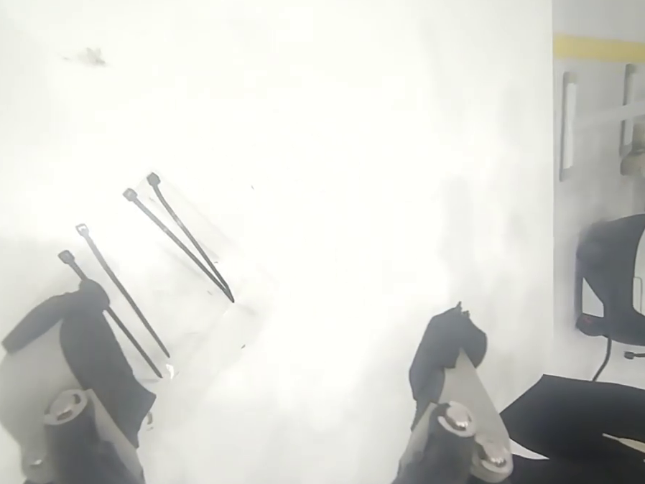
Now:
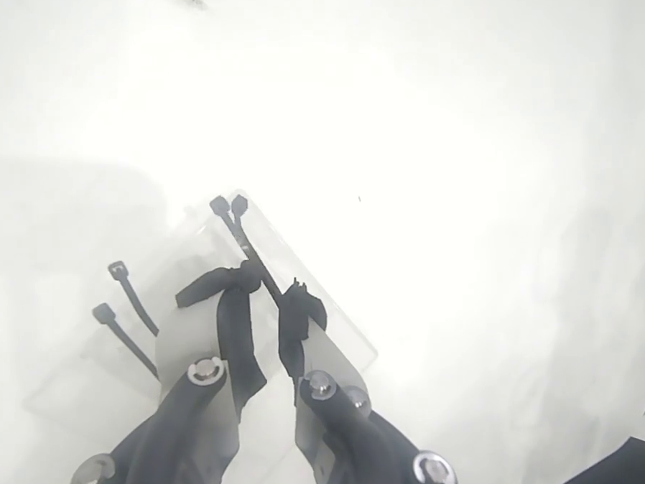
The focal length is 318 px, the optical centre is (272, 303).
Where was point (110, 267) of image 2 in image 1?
[59, 255]
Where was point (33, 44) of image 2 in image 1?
out of view
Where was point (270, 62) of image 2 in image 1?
[162, 96]
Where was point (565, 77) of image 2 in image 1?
[396, 87]
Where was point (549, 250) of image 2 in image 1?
[421, 216]
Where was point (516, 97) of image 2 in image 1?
[360, 104]
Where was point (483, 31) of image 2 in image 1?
[322, 61]
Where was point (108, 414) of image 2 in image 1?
hidden
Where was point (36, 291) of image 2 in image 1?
[2, 277]
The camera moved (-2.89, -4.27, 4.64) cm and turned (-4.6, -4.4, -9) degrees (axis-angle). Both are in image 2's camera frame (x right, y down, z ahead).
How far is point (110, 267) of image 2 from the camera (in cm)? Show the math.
Match in image 1: (59, 255)
Lens distortion: small
Corrected for the turn = (59, 255) rotated by (4.6, 4.4, 9) degrees = (101, 201)
Parallax in y = 201 - 267 = -66 px
Pixels from centre = 201 - 303 = -102 px
Depth = (focal length * move down - pixels from centre * move ahead) / parallax = (318 * (-4.27) - (-102) * 4.64) / (-66) = (-1357.86 - (-473.28)) / (-66) = -884.58 / (-66) = 13.4 cm
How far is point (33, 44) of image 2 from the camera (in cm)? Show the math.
Match in image 1: out of view, so can't triangulate
Depth by eye: about 10.7 cm
